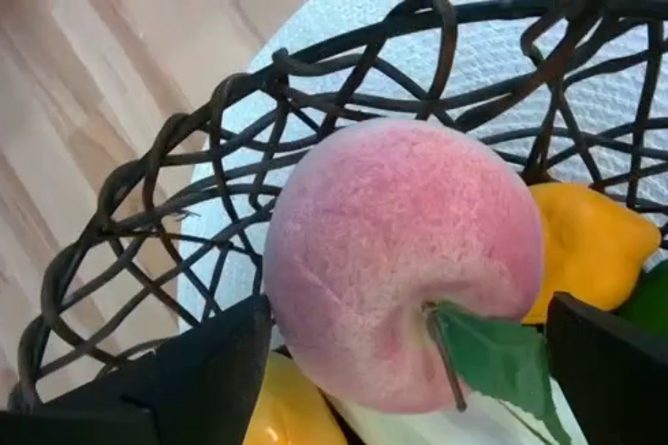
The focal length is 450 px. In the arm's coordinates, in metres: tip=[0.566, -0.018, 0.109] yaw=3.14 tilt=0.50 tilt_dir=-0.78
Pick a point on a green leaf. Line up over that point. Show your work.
Green leaf: pixel (499, 361)
Spot straight below the gripper: (419, 321)
Offset right in the image ≈ 0.020 m
Offset up in the image ≈ -0.006 m
Image right, in the arm's axes = (cos(yaw), sin(yaw)) = (cos(3.14), sin(3.14)) = (-1.000, 0.002)
Image up, in the arm's axes = (-sin(yaw), cos(yaw)) = (-0.002, -1.000)
Move = offset right · image right + offset up · image up = 0.020 · (-1.000, 0.002) + (-0.006) · (-0.002, -1.000) = (-0.020, 0.006) m
New position = tip + move = (0.566, -0.018) + (-0.020, 0.006) = (0.546, -0.012) m
Length of the move = √((-0.020)² + 0.006²) = 0.021 m
Lined up before moving (within 0.02 m)? 0.021 ≥ 0.02, so no
